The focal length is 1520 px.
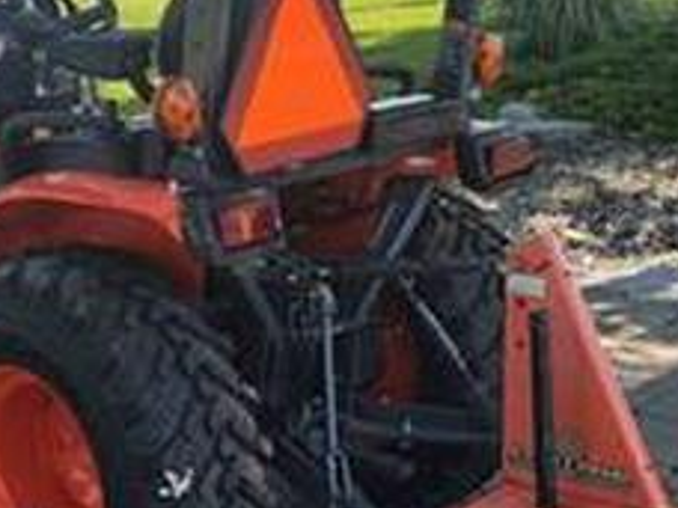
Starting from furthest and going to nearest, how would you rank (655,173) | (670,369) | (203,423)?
(655,173), (670,369), (203,423)

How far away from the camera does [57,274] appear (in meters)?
3.06

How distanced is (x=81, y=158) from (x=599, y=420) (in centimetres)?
126

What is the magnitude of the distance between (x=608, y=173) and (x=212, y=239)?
523 cm

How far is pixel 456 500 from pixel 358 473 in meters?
0.24

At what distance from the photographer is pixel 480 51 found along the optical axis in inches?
141

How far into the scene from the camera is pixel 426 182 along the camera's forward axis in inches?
142

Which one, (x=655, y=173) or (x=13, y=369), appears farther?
(x=655, y=173)

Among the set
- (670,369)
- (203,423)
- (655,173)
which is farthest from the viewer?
(655,173)

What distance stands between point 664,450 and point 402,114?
155 centimetres

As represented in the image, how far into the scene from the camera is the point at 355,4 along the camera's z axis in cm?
1592

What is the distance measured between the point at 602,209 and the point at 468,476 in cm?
377

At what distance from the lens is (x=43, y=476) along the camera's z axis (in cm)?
344

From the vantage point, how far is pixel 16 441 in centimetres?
343

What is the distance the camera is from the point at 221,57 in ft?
9.62

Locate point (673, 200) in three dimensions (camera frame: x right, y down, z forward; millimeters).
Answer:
(1568, -250, 7326)

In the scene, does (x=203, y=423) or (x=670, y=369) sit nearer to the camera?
(x=203, y=423)

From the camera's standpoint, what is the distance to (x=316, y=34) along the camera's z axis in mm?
3126

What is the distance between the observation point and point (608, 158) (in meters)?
8.20

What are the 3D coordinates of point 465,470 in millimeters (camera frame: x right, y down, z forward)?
(297, 515, 3632)

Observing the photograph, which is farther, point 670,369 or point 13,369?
point 670,369

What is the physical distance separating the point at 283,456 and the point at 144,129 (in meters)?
0.77

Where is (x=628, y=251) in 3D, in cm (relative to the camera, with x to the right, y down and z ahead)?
(122, -1, 654)
